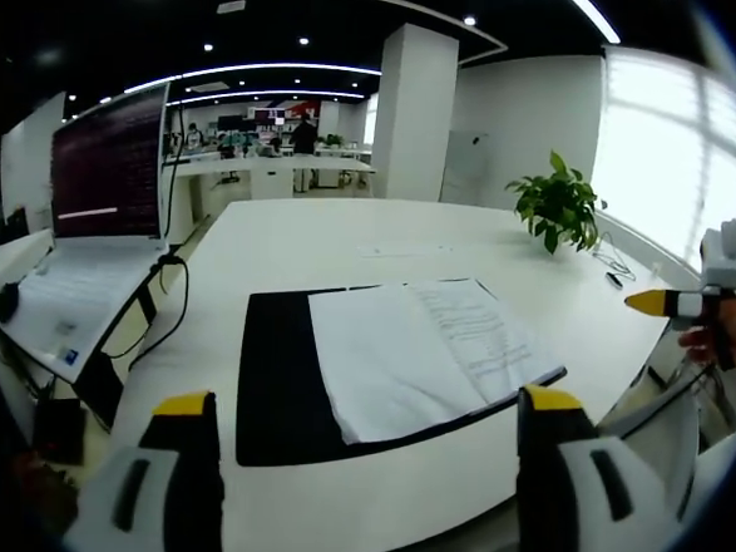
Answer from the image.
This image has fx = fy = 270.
Input: Work out how far the folder near x=278, y=374 is from the camera's viewpoint. Use cm.
Output: 31 centimeters
Input: What's the z-distance of the point at x=403, y=74 from the camera, in cm?
Output: 224 centimeters
Input: Could you tell me how far apart the folder near x=278, y=374 and the point at x=226, y=231 really are, in cm?
Output: 58 centimeters
Input: Is the point at x=226, y=231 set back farther from the camera than the point at x=482, y=182?
Output: nope
Input: What distance separates the point at x=444, y=83 from the camera, in cm?
Output: 239 centimeters
Input: Straight-line distance, the point at x=191, y=118 to the point at x=177, y=304, in cm?
Output: 736 centimeters
Input: Say which is nearer to the lens: the point at x=191, y=118 or the point at x=177, y=304.
Output: the point at x=177, y=304
Input: Tell me how far it is between the point at x=444, y=83 and the point at x=508, y=198. Use cm.
Output: 159 centimeters
